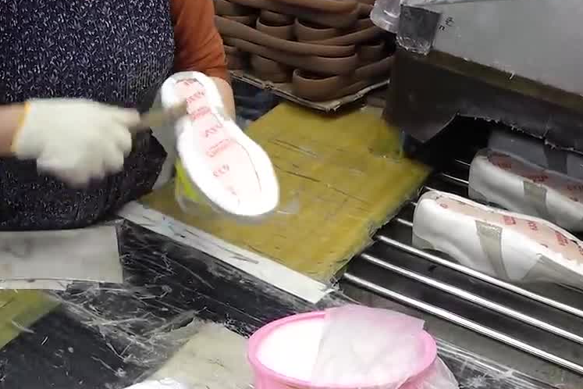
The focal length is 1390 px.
The breadth of the white work glove is about eleven centimetres.
In camera coordinates, the white work glove has a depth of one hundred eighty centimetres.
